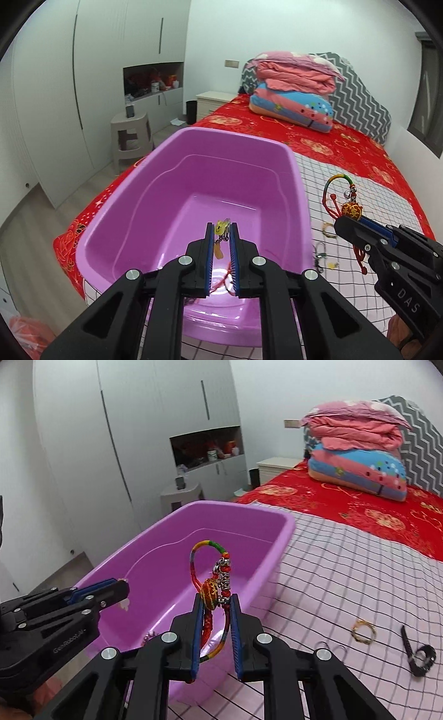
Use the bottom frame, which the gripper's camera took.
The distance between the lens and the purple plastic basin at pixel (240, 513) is 38.8 centimetres.
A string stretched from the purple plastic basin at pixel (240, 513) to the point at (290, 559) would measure 21.5 centimetres.
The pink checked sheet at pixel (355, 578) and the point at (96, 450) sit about 162.2 centimetres from each other.
